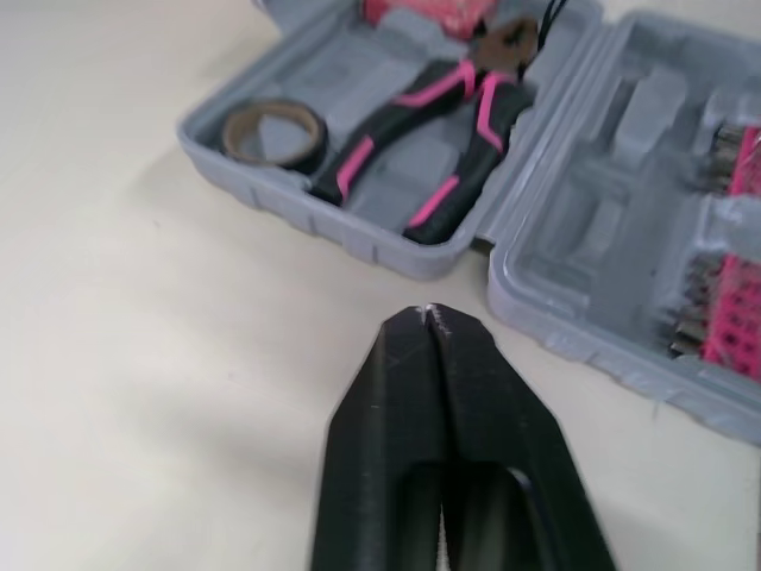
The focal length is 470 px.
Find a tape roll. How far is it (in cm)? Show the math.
Location: (241, 124)
Edge pixels: (225, 124), (326, 142)
Apparent size = sqrt((326 - 225)**2 + (142 - 124)**2) = 103 px
Physical size ~ 4.1 cm
Depth = focal length * physical size / apparent size = 470 * 4.1 / 103 = 18.7 cm
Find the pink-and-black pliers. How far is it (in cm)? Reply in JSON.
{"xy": [488, 76], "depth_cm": 20.6}
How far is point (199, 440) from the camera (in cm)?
13.1
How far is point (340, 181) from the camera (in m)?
0.170
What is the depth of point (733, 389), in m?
0.128
